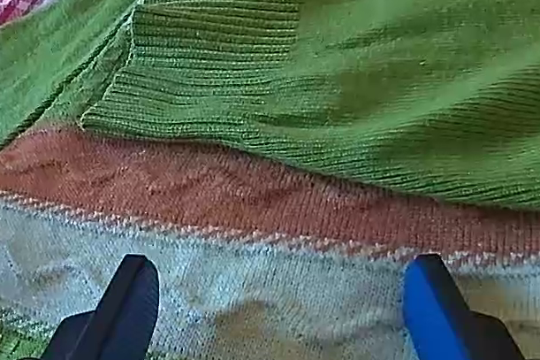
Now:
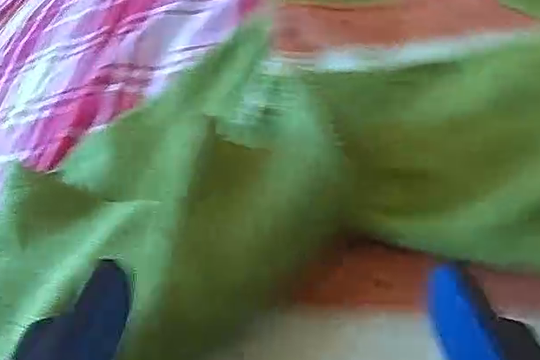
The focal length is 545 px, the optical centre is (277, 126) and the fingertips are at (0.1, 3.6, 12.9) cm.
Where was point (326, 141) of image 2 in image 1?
[209, 48]
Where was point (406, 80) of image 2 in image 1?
out of view
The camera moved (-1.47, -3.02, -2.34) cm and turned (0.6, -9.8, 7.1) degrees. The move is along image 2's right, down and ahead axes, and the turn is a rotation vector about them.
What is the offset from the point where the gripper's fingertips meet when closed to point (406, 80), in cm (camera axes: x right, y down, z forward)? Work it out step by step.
Match in image 1: out of view, so can't triangulate
Depth ≈ 21.3 cm
Right of the camera = (x - centre x) × depth / focal length = (406 - 277) × 21.3 / 545 = 5.0 cm
Down from the camera = (y - centre y) × depth / focal length = (80 - 126) × 21.3 / 545 = -1.8 cm
Offset = (right, down, depth) - fingertips = (5.0, -1.8, 21.3) - (0.1, 3.6, 12.9) = (4.9, -5.4, 8.4) cm
Is that point where the fingertips would close? no
